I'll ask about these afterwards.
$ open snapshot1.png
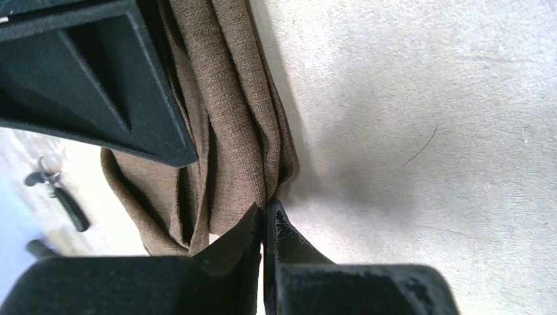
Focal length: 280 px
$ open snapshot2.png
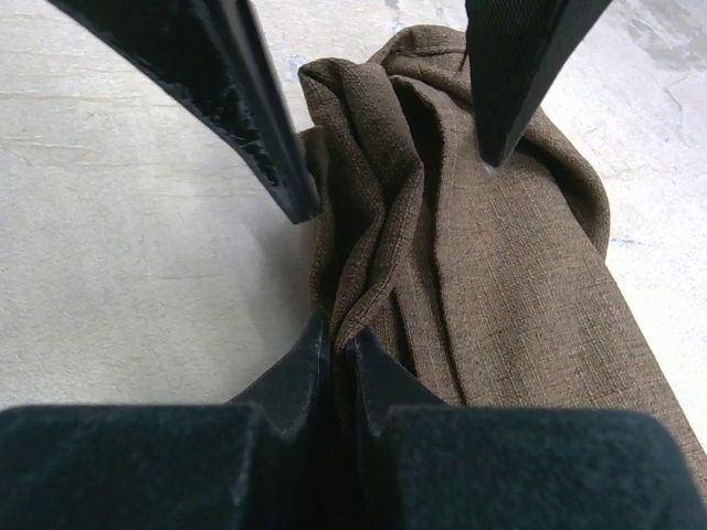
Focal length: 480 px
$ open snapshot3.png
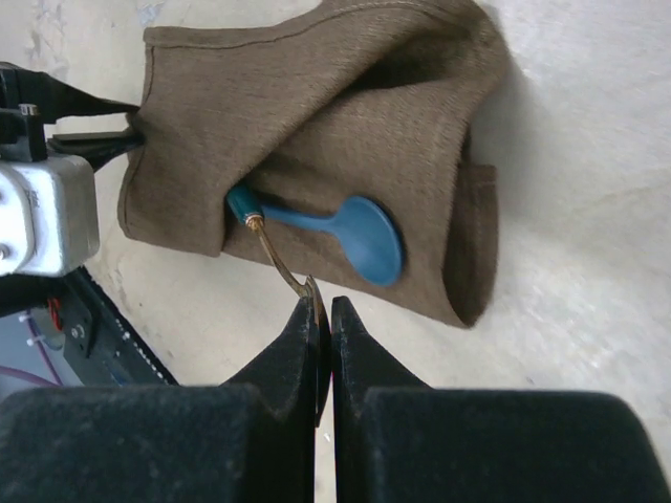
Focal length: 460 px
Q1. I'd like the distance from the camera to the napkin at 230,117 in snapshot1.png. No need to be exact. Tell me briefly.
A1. Depth: 0.13 metres.

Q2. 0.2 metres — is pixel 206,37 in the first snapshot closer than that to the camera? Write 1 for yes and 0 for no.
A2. 1

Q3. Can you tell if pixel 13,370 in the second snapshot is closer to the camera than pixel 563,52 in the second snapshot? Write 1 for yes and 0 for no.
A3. 0

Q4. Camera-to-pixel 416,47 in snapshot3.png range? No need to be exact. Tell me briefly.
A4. Maybe 0.17 metres.

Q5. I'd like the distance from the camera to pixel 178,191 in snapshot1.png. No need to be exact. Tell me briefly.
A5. Around 0.18 metres.

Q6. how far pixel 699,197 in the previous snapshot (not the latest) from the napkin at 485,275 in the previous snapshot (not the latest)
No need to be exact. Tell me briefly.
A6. roughly 0.16 metres

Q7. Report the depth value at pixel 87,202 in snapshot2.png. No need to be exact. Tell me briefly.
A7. Around 0.16 metres.

